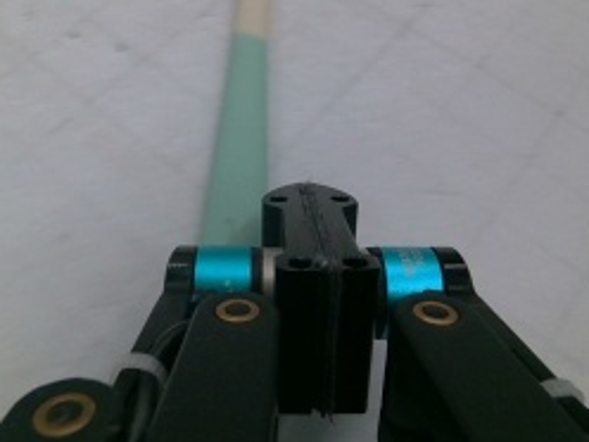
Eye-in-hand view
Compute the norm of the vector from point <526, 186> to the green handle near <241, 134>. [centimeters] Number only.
7.1

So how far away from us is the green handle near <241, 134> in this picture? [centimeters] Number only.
12.8

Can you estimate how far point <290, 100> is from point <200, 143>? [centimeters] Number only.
2.7

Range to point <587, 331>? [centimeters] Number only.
11.6

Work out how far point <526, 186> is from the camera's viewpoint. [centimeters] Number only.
13.1

